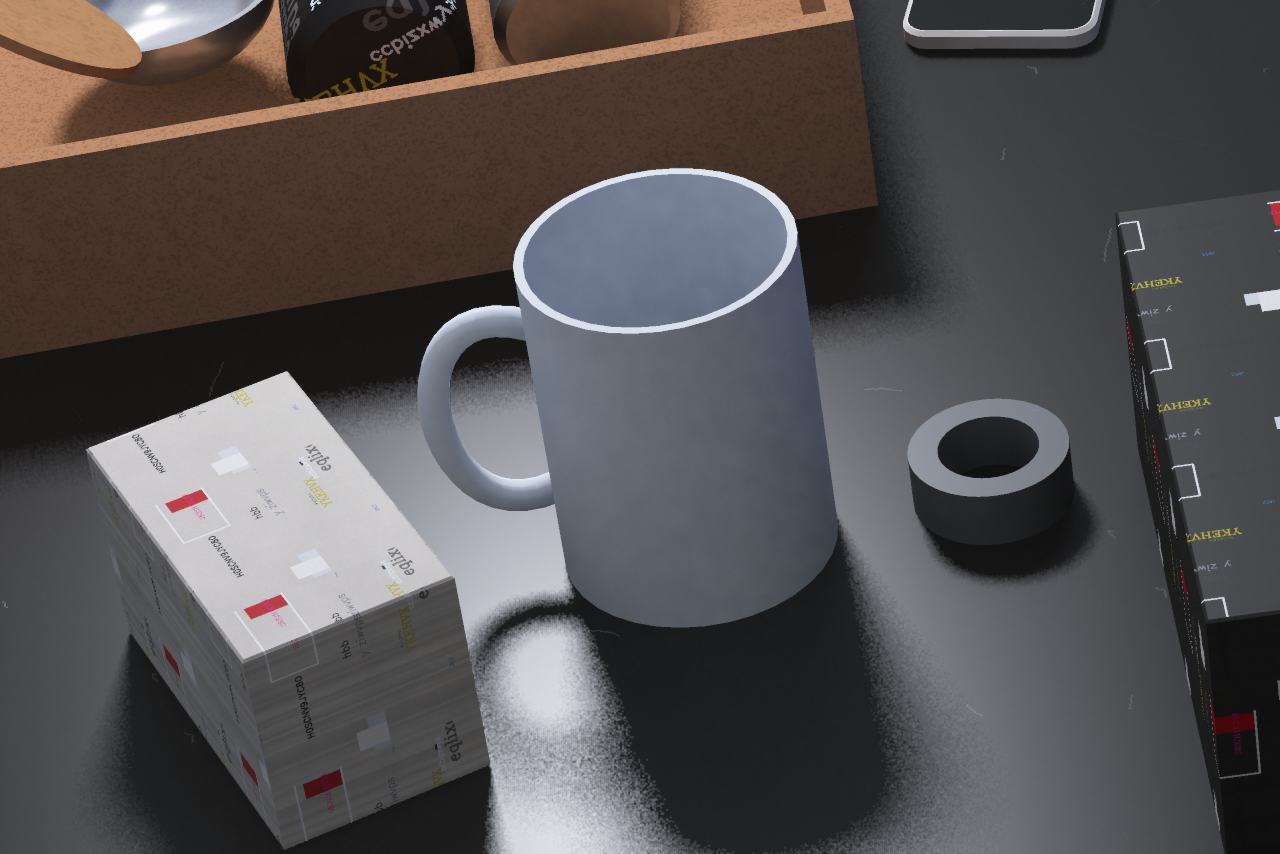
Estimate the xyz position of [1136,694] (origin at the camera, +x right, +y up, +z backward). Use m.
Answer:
(0.148, -0.080, -1.634)

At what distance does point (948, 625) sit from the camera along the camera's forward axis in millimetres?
1672

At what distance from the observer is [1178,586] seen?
1.616m

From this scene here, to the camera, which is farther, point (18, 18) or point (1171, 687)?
point (18, 18)

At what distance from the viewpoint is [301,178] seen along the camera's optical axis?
1.828 metres

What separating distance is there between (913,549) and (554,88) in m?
0.220

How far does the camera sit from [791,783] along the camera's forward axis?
1.622 m

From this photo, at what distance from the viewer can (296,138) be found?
1818 millimetres

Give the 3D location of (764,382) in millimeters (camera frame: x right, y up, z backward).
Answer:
(37, 13, -1647)

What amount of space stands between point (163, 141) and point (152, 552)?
21.4 cm

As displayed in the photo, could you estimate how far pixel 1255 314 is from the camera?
1.624 meters

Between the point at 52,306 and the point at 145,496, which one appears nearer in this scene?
the point at 145,496

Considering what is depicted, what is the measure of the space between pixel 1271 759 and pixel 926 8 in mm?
474

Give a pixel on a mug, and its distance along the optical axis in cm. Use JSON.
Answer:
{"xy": [663, 412], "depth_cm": 164.0}

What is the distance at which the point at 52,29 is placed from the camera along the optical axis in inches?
74.27

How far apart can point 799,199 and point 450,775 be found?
302 millimetres

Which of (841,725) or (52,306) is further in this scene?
(52,306)

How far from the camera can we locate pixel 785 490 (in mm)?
1673
